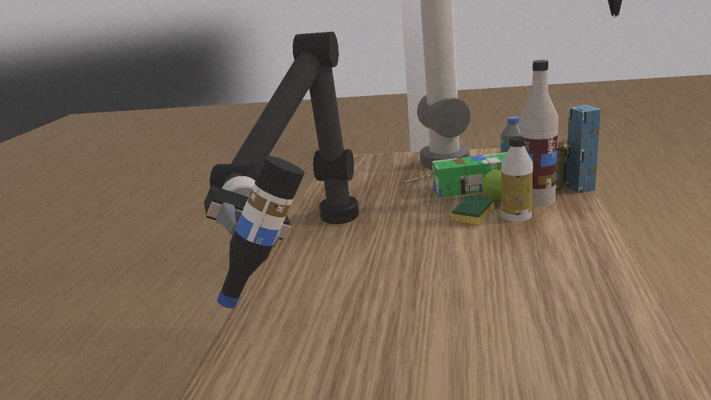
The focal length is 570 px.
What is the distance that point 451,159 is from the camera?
1.346 meters

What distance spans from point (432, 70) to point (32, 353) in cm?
186.6

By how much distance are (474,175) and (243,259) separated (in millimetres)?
671

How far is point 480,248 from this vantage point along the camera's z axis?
1073 millimetres

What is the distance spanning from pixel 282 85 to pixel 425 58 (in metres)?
0.495

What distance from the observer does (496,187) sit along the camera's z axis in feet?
4.048

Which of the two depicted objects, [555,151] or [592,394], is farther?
[555,151]

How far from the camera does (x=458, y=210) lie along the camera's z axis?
1184 millimetres

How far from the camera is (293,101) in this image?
1.068m

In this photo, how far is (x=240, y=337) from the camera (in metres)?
0.882

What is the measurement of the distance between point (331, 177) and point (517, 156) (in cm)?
38.3

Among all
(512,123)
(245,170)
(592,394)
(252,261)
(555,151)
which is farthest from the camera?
(512,123)

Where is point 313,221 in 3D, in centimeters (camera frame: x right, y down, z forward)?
(-9.4, 4.7, 126.7)

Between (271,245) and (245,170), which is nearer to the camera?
(271,245)

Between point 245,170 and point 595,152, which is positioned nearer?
point 245,170

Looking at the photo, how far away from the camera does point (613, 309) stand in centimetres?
85.5

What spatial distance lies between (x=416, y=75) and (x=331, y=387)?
2.158 m

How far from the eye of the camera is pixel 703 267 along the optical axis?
229.7 centimetres

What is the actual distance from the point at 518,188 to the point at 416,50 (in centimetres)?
167.9

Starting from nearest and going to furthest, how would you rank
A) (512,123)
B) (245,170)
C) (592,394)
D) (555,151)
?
(592,394), (245,170), (555,151), (512,123)

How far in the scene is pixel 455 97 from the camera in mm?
1457

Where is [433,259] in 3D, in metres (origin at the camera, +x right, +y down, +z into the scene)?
(0.144, 0.110, 1.051)

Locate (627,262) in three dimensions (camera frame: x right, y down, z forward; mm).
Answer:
(466, 107, 977)
